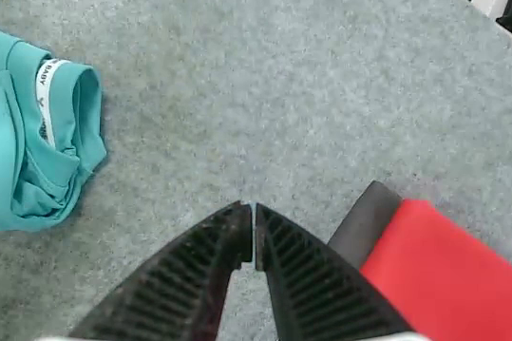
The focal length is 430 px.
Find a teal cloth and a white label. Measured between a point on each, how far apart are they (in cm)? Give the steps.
Teal cloth: pixel (41, 152), depth ≈ 25.7 cm
White label: pixel (46, 74), depth ≈ 25.9 cm
Difference across the image ≈ 4.7 cm
Depth difference = 25.9 − 25.7 = 0.2 cm
Distance = √(difference across the image² + depth difference²) = √(4.7² + 0.2²) = 4.7 cm
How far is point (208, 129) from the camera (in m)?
0.309
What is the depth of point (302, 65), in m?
0.330
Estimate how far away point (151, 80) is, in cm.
30.3
